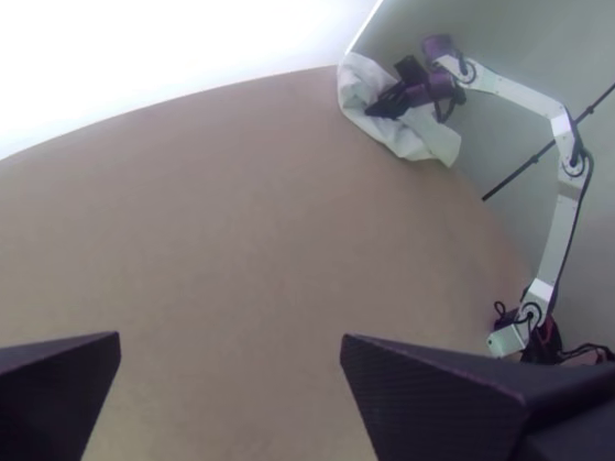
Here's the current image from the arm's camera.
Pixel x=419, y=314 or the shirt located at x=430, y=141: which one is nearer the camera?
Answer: pixel x=419, y=314
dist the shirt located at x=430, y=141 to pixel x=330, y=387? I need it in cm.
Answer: 58.5 cm
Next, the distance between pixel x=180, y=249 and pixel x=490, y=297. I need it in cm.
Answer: 59.6 cm
